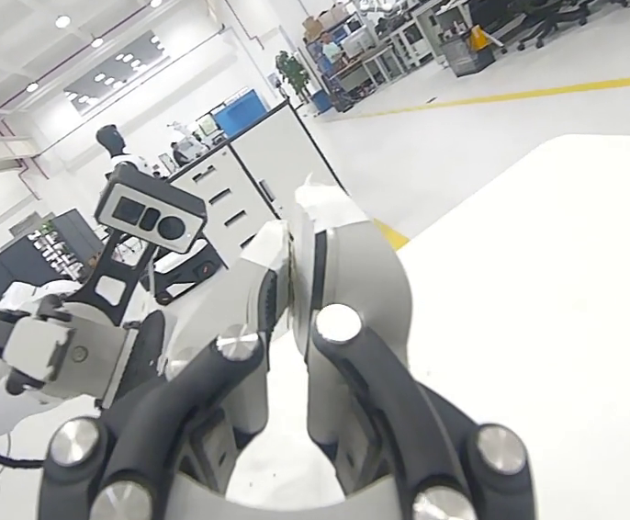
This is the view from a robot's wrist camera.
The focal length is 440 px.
**Question:** Could you figure out which of the spot at [203, 92] and the spot at [199, 380] is farther away? Answer in a sentence.
**Answer:** The spot at [203, 92] is the more distant one.

**Question:** Does the spot at [402, 145] sit beyond the 200 cm mark from the camera?
**Answer:** yes

**Question:** Quick one: the spot at [159, 17] nearer the lens than the spot at [431, 105]?
**Answer:** no

**Question:** At what distance from the camera does the spot at [160, 8] appear? Tell me briefly.
**Answer:** Around 544 cm.

**Question:** Judge whether the spot at [136, 420] lies more than 11 cm away from the camera.
**Answer:** no

**Question:** What is the Euclidean distance between the spot at [203, 92] and the spot at [159, 17]? Tell me briefly.
**Answer:** 121 cm

